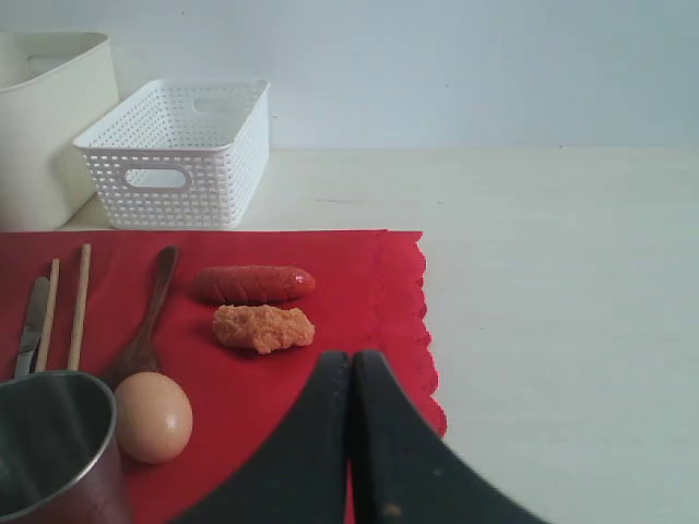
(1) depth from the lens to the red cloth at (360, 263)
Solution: 452 mm.
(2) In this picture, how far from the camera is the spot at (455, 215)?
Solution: 541 mm.
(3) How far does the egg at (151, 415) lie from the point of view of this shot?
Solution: 290 mm.
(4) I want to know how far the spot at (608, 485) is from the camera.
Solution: 295 mm.
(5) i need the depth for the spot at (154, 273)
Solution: 450 mm.
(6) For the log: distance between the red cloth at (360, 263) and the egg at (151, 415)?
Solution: 212 mm.
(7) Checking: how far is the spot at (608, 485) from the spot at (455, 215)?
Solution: 294 mm.
